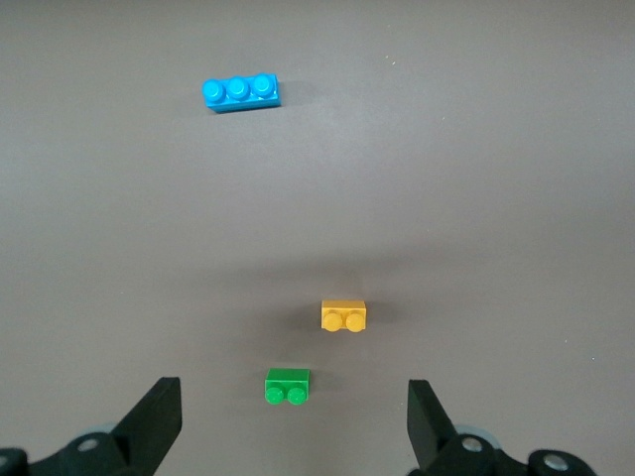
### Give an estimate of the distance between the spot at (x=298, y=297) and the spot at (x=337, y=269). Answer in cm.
Straight line: 7.3 cm.

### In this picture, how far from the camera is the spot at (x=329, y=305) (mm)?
550 mm, roughly.

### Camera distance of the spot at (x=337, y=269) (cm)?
Estimated at 56.7 cm.

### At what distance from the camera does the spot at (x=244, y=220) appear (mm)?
556 mm, roughly.

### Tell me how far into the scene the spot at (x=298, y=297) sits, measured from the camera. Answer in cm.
It's about 57.5 cm away.

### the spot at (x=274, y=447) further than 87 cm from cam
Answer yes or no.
No.

